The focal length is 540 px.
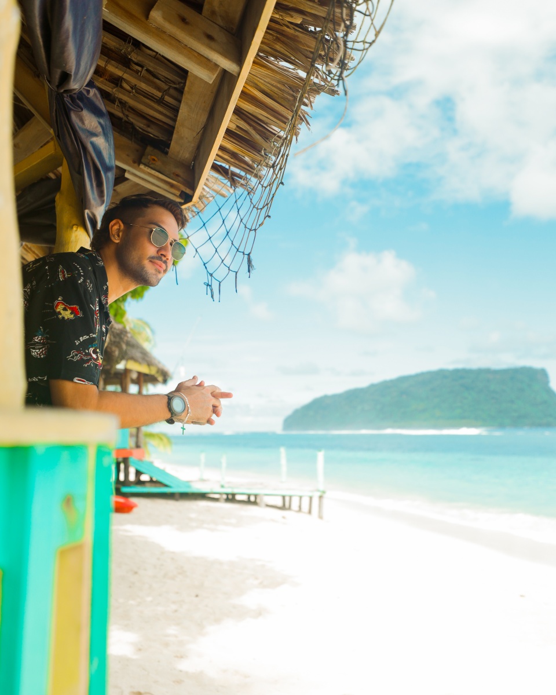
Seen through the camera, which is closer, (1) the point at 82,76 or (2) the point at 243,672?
(1) the point at 82,76

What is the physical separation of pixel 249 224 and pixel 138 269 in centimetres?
131

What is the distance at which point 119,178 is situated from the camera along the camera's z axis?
12.2ft

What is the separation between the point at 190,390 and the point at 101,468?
3.84 feet

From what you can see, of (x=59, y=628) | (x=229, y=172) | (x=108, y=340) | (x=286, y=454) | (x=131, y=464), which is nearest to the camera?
(x=59, y=628)

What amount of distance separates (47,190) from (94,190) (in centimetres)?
90

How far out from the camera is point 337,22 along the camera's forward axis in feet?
6.84

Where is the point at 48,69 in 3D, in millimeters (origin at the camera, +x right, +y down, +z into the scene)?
(-835, -1010, 1962)

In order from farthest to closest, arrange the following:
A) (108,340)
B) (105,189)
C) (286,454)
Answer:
(286,454) > (108,340) > (105,189)

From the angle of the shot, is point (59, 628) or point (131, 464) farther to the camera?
point (131, 464)

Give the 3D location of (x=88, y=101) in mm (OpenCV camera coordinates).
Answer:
(-844, -1100, 2408)

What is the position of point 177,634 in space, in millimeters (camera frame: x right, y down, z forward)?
(-876, 2500, 4699)

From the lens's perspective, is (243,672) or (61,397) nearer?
(61,397)

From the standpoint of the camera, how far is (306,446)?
3120 inches

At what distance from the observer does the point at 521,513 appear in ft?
64.8

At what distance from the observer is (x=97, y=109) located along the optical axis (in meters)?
2.49

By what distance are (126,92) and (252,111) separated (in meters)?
0.72

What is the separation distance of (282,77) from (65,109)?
3.24ft

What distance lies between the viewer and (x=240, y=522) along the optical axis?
1075cm

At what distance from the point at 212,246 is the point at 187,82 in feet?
4.19

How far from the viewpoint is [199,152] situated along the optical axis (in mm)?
3271

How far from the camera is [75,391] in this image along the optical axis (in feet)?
4.77

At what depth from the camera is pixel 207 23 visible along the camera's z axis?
228 cm
